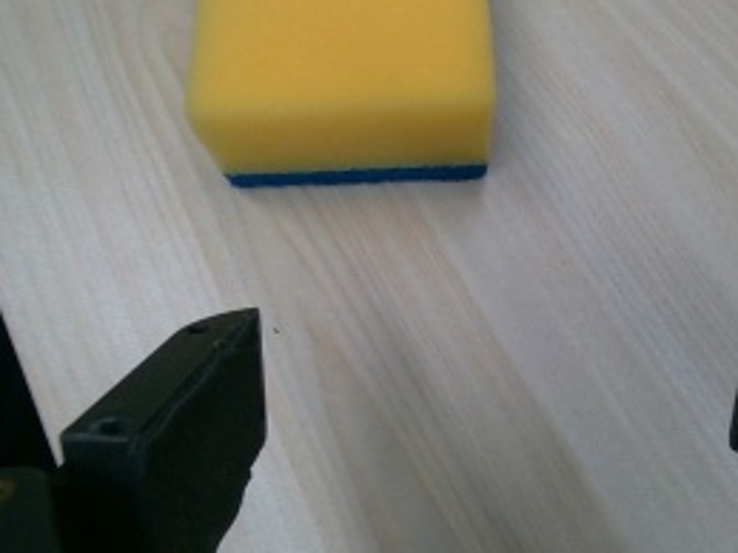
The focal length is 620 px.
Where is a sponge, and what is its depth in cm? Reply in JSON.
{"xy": [340, 89], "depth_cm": 13.8}
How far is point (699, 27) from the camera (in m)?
0.18
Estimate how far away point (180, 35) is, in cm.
18.3
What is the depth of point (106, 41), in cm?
18.3
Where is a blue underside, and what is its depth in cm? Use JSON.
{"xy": [445, 175], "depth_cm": 16.5}
